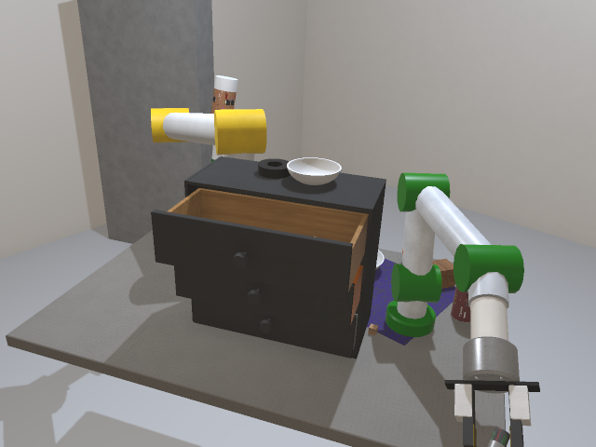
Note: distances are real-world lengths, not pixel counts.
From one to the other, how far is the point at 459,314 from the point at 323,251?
50.4 centimetres

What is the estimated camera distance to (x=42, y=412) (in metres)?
1.96

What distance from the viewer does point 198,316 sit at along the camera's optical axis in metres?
1.11

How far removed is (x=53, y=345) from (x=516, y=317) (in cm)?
228.4

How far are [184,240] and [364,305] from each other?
0.38 meters

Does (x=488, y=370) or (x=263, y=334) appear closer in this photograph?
(x=488, y=370)

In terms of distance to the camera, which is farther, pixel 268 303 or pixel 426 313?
pixel 426 313

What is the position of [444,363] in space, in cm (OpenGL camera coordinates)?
(29.6, -28.3, -104.3)

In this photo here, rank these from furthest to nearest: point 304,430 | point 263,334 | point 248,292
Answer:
point 263,334, point 248,292, point 304,430

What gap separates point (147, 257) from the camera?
138.7 centimetres

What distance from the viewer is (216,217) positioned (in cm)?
104.4

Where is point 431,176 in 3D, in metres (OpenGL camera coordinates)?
(0.273, 0.096, -1.055)

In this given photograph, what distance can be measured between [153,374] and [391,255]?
2.423ft

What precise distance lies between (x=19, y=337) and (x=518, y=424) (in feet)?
3.11

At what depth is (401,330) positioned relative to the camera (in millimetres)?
1112

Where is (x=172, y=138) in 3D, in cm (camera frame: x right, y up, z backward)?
(-37.4, 25.4, -154.4)

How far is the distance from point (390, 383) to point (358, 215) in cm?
32.8

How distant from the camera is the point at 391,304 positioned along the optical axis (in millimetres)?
1166

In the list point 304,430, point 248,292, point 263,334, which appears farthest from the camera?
point 263,334

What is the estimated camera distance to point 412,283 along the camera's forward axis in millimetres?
1075

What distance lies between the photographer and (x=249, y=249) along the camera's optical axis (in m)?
0.85

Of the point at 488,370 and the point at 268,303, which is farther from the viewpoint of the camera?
the point at 268,303

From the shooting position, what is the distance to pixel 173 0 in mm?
2499
